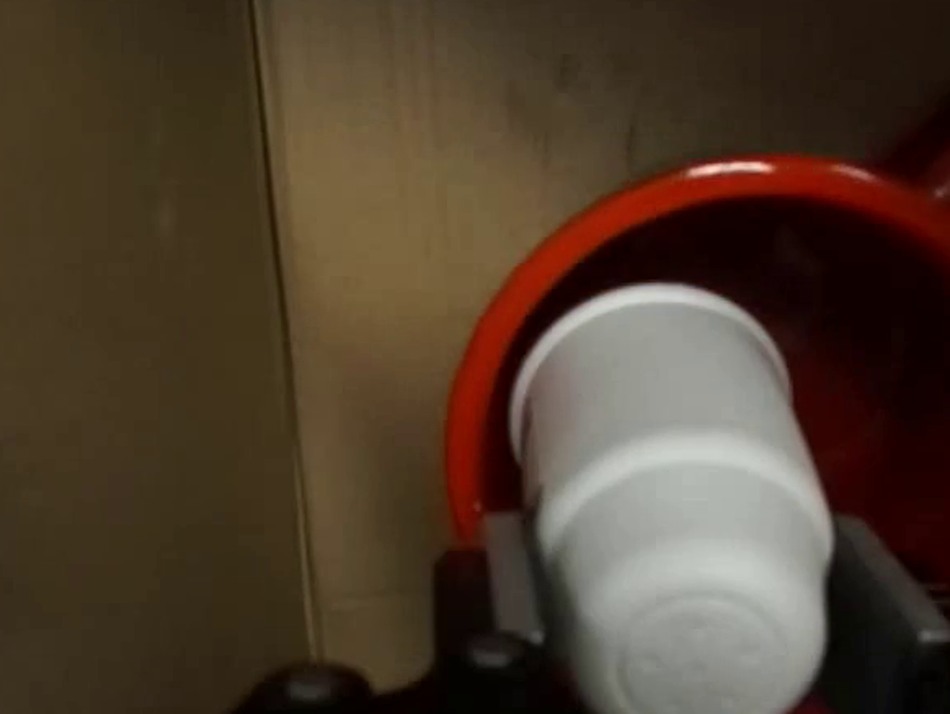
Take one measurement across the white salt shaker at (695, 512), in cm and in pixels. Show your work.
Actual size ~ 3.6 cm
Endpoints: (535, 543), (822, 489)
Apparent size = sqrt((822 - 535)**2 + (543 - 489)**2) = 292 px
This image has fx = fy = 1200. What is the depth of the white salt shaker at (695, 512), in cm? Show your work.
Distance = focal length * actual size / apparent size = 1200 * 3.6 / 292 = 14.8 cm
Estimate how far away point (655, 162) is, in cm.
23.8
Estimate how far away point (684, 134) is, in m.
0.236
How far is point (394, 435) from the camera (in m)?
0.262
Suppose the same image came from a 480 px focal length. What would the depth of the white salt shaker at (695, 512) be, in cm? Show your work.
Distance = focal length * actual size / apparent size = 480 * 3.6 / 292 = 5.9 cm
